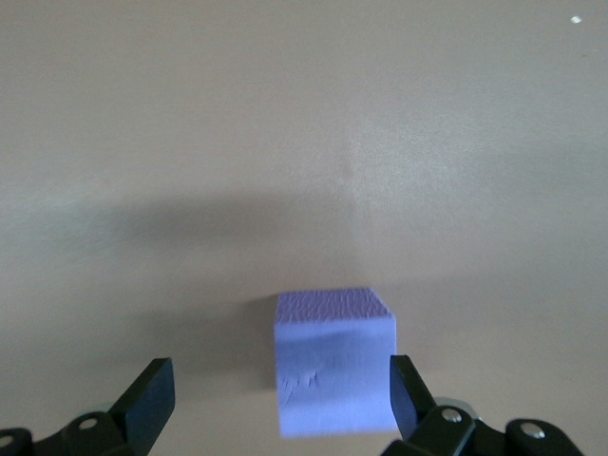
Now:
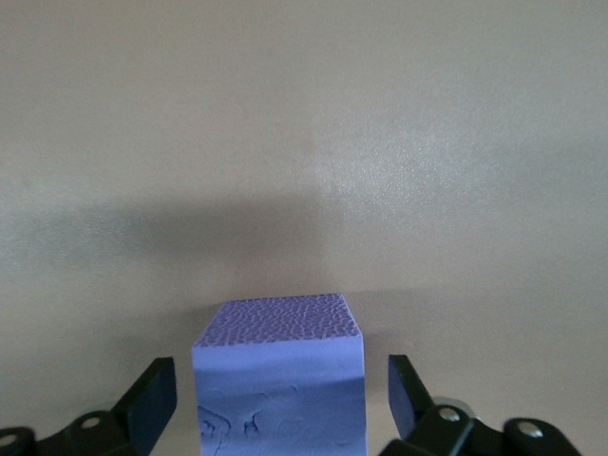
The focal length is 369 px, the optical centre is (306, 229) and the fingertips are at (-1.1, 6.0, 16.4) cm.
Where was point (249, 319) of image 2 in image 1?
[306, 306]
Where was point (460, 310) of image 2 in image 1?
[478, 300]
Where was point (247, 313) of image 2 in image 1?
[302, 302]
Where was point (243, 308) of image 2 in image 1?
[297, 298]
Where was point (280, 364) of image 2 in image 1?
[337, 336]
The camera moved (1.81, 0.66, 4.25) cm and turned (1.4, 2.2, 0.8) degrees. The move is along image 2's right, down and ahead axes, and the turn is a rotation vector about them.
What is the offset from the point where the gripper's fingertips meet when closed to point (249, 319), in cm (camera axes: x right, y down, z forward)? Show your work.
Same point in image 1: (306, 306)
Lens distortion: small
Corrected for the turn = (306, 306) rotated by (-1.4, -2.2, -0.8) degrees = (293, 316)
Shift in x = 293 − 249 = 44 px
Pixels from centre = 293 − 306 = -13 px
Depth = (focal length × move right − pixels from centre × move ahead) ÷ shift = (369 × 1.81 − (-13) × 4.25) ÷ 44 = (667.89 − (-55.25)) ÷ 44 = 723.14 ÷ 44 = 16.4 cm
Right of the camera = (x − centre x) × depth ÷ focal length = (249 − 306) × 16.4 ÷ 369 = -2.5 cm
Down from the camera = (y − centre y) × depth ÷ focal length = (319 − 229) × 16.4 ÷ 369 = 4.0 cm
From the fingertips = (right, down, depth) − fingertips = (-2.5, 4.0, 16.4) − (-1.1, 6.0, 16.4) = (-1.4, -2.0, 0.0) cm
Between the fingers? no
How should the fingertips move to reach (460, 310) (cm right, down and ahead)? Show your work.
Same point in image 1: (478, 300)
Lens distortion: small
Corrected for the turn = (478, 300) rotated by (-1.4, -2.2, -0.8) degrees = (463, 306)
Shift in y = 306 − 310 = -4 px, too small to triangulate
Estimated depth ≈ 19.0 cm
Right of the camera = (x − centre x) × depth ÷ focal length = (460 − 306) × 19.0 ÷ 369 = 7.9 cm
Down from the camera = (y − centre y) × depth ÷ focal length = (310 − 229) × 19.0 ÷ 369 = 4.2 cm
From the fingertips = (right, down, depth) − fingertips = (7.9, 4.2, 19.0) − (-1.1, 6.0, 16.4) = (9.0, -1.8, 2.6) cm
Between the fingers? no
